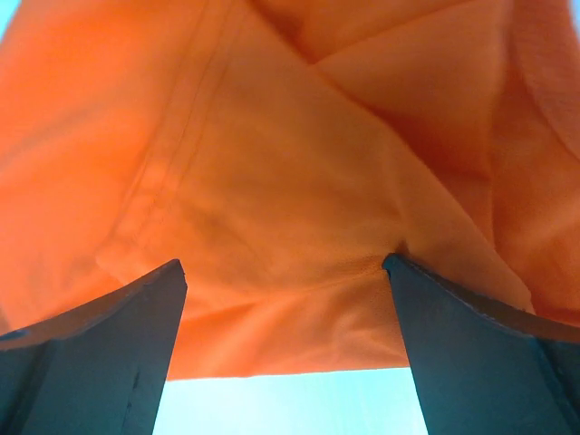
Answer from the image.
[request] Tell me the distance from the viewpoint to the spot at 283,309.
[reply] ~16.2 centimetres
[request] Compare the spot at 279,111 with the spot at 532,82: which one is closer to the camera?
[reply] the spot at 532,82
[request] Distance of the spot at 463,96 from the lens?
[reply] ~12.1 centimetres
